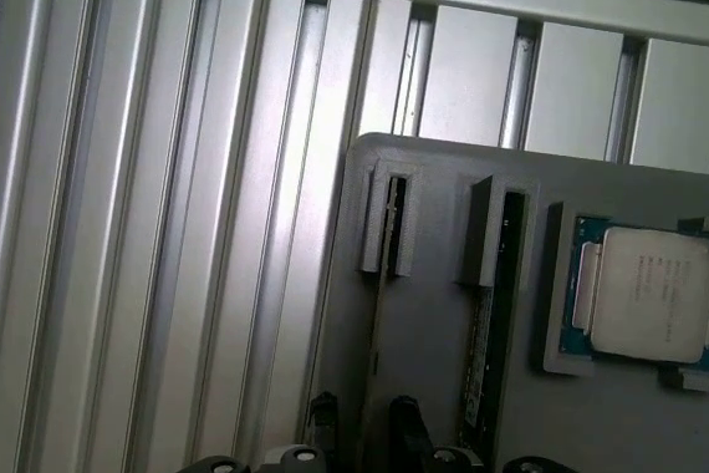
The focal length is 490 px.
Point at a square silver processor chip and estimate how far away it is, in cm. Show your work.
Location: (654, 276)
Edges: (643, 357), (661, 231)
Size in pixels = sqrt((661 - 643)^2 + (357 - 231)^2) = 127 px
True size ≈ 4.1 cm
Distance = focal length * true size / size in pixels = 490 * 4.1 / 127 = 15.8 cm
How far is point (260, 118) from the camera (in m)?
0.183
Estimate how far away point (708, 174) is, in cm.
17.2
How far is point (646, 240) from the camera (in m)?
0.157
